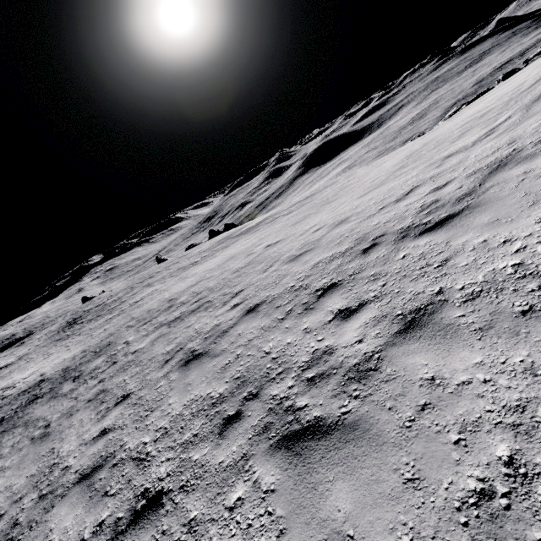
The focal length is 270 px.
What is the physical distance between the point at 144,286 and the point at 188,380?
24.6 metres

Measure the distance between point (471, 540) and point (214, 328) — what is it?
6.24 m

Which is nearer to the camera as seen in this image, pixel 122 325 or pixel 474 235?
pixel 474 235

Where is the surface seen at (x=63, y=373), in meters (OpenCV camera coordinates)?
(-10.70, 5.32, 14.01)

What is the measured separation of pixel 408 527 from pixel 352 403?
3.52 ft

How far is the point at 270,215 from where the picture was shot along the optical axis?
25219mm

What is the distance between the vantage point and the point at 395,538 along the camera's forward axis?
1.78 m

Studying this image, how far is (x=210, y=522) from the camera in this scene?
2.71m

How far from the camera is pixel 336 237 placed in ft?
24.8

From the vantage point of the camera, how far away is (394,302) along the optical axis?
3738mm

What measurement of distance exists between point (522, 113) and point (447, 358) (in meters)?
8.05

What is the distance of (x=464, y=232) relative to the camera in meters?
4.03

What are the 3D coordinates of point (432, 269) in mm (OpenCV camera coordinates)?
(2276, -18, 3803)

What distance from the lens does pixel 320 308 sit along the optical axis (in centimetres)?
482

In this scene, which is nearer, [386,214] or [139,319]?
[386,214]

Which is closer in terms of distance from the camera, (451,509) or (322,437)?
(451,509)

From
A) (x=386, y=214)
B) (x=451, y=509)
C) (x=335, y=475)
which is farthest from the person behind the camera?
(x=386, y=214)

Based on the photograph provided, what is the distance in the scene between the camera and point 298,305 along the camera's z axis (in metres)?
5.42

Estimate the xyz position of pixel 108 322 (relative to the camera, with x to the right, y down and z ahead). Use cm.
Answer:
(-1225, 393, 2047)

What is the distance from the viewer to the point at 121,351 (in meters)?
11.3

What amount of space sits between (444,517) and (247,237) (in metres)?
18.8

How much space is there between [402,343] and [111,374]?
979 centimetres

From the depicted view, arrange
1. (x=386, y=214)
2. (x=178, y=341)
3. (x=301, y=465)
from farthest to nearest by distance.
(x=178, y=341), (x=386, y=214), (x=301, y=465)
